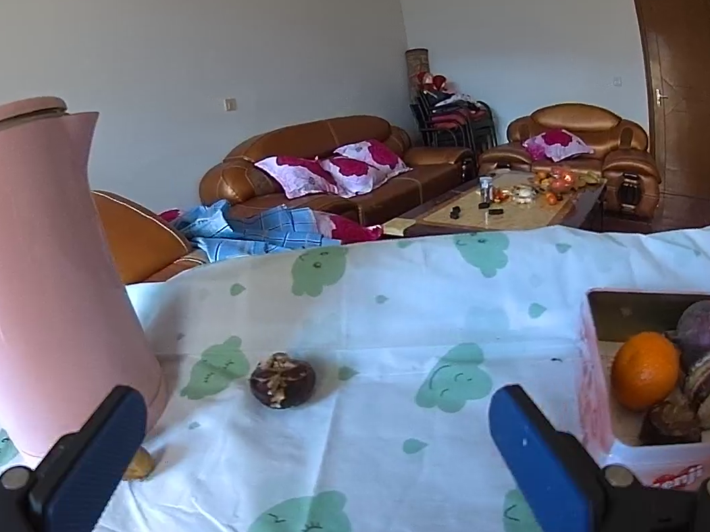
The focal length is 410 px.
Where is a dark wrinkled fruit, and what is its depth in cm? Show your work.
Position in the image: (281, 380)
Endpoints: (253, 370), (312, 394)
Size in pixels = sqrt((312 - 253)^2 + (394 - 370)^2) = 64 px
Actual size: about 4.2 cm
Distance = focal length * actual size / size in pixels = 410 * 4.2 / 64 = 26.9 cm
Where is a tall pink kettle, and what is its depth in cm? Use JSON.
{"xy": [48, 331], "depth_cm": 20.5}
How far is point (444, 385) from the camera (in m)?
0.26
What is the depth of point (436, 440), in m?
0.21
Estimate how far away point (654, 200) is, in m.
2.27
